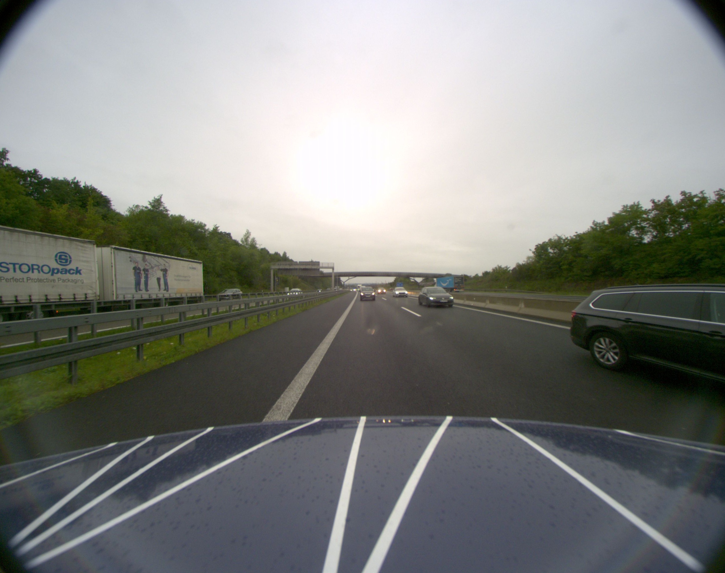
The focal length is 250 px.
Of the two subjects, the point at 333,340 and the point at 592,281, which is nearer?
the point at 333,340

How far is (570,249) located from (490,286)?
2184cm

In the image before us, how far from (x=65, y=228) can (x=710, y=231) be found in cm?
6708

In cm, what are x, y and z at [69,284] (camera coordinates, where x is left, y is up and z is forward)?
(1403, 23, 1213)

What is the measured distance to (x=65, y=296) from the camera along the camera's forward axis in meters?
12.0

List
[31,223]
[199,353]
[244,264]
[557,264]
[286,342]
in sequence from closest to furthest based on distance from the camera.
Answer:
[199,353] → [286,342] → [31,223] → [557,264] → [244,264]

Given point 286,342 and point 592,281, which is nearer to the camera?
point 286,342

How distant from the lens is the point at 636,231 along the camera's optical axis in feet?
105

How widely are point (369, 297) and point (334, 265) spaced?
123ft

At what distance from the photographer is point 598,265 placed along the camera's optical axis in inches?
1383

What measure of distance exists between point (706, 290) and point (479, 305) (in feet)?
75.5

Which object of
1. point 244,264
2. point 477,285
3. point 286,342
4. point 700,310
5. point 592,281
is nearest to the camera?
point 700,310

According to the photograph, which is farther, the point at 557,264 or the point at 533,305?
the point at 557,264

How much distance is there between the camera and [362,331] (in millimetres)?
9528

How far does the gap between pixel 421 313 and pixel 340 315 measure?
15.6 feet

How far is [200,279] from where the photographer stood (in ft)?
72.1

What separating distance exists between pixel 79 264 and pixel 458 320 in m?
18.7

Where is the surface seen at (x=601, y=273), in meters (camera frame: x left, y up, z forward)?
(-32.68, 2.16, 34.99)

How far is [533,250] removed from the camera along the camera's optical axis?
47514 millimetres

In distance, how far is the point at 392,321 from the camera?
12219 millimetres

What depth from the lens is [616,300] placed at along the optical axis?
173 inches

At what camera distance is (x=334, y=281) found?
66.5 m

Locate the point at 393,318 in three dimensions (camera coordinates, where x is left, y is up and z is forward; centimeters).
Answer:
(-153, -149, 1297)
